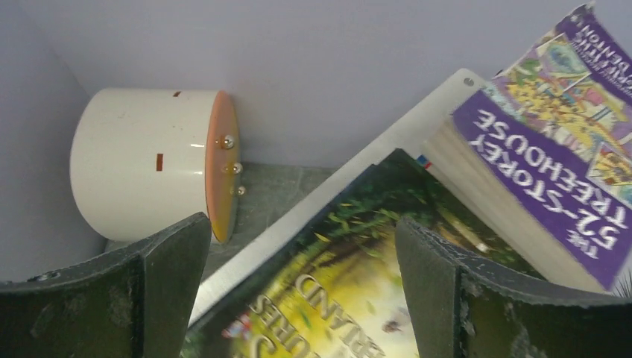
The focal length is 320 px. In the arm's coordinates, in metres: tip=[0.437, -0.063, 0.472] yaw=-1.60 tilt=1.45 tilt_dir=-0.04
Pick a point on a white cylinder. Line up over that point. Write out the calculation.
White cylinder: at (141, 172)
Going straight down, the gripper lands at: (296, 248)
Error right in the image ≈ -0.191 m
Error up in the image ≈ 0.154 m
Image right, in the arm's axes = (cos(yaw), sin(yaw)) = (cos(-1.60), sin(-1.60)) = (-0.029, -1.000)
Image up, in the arm's axes = (-sin(yaw), cos(yaw)) = (1.000, -0.029)
Move = error right · image right + error up · image up = -0.191 · (-0.029, -1.000) + 0.154 · (1.000, -0.029) = (0.160, 0.187) m
New position = tip + move = (0.437, -0.063) + (0.160, 0.187) = (0.597, 0.124) m
Distance to move = √(0.160² + 0.187²) = 0.246 m
Lined up before the move (within 0.02 m)? 0.246 ≥ 0.02, so no
